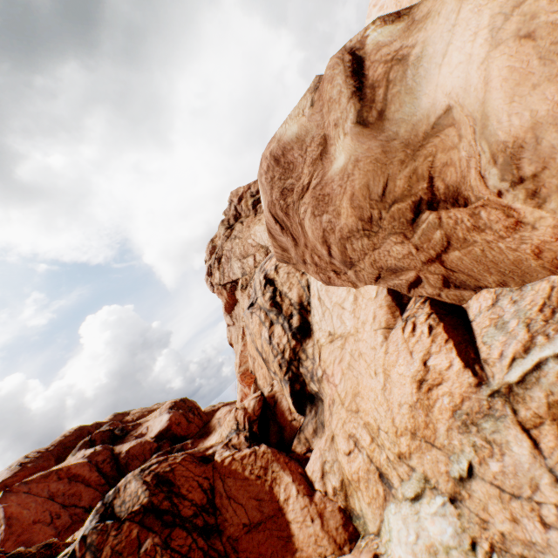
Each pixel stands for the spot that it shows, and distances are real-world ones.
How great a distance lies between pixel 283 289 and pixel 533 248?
11049 mm

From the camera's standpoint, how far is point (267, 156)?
43.6 ft

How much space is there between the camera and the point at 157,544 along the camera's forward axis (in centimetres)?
820

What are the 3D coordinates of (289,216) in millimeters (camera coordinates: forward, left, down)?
(12656, -494, -2828)

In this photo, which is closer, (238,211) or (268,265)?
(268,265)

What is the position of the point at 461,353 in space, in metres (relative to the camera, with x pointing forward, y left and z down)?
(6.59, -4.31, 1.76)

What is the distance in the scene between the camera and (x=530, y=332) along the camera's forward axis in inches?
224

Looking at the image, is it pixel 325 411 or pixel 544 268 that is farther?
pixel 325 411

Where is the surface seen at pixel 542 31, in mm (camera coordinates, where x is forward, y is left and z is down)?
(4445, -4202, -3938)

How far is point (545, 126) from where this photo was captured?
4.76 meters

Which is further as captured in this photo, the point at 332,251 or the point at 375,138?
the point at 332,251

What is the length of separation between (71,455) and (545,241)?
63.3 metres

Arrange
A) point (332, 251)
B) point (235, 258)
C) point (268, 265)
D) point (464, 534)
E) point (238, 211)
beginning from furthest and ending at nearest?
1. point (238, 211)
2. point (235, 258)
3. point (268, 265)
4. point (332, 251)
5. point (464, 534)

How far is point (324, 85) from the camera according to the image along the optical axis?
9.31 metres

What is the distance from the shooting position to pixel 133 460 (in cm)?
4228

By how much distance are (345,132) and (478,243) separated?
5.03 metres

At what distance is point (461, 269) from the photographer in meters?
7.11

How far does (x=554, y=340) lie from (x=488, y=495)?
330 cm

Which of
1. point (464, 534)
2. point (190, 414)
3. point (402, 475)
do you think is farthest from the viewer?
point (190, 414)

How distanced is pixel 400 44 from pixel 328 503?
13.3 meters

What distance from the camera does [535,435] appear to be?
508cm

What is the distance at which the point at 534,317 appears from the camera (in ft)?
18.9

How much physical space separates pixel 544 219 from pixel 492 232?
0.88 metres
